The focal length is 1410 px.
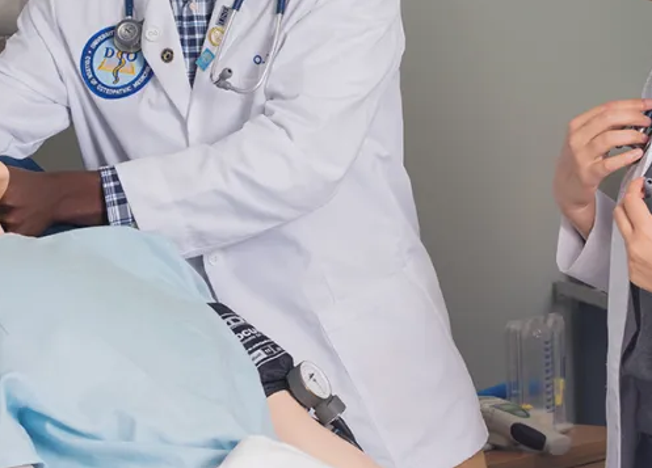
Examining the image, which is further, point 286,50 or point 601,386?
point 601,386

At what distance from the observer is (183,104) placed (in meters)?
2.01

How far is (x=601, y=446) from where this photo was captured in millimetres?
2849

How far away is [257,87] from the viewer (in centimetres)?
196

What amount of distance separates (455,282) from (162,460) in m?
1.88

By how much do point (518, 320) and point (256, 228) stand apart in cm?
154

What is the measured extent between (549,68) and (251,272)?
1.59 meters

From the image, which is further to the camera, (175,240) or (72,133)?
(72,133)

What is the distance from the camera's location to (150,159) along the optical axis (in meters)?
1.86

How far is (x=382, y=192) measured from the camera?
208cm

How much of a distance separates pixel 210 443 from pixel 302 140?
53 centimetres

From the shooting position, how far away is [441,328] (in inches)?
83.5

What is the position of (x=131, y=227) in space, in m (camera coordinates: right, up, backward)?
(-0.25, 0.01, -1.79)

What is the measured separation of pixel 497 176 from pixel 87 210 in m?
1.67

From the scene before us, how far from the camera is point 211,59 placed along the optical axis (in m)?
2.02

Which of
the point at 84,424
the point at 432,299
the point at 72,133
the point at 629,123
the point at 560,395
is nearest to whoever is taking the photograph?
the point at 84,424

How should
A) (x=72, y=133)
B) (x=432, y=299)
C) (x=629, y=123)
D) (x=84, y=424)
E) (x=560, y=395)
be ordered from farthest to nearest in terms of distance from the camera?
(x=560, y=395)
(x=72, y=133)
(x=432, y=299)
(x=629, y=123)
(x=84, y=424)

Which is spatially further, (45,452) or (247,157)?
(247,157)

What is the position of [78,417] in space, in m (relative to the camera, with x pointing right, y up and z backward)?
(-0.25, -0.19, -1.45)

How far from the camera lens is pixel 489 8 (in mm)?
3272

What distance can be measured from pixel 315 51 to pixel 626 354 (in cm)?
58

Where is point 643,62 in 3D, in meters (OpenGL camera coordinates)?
(0.81, 0.44, -3.56)

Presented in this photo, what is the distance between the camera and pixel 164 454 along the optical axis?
1.46 metres
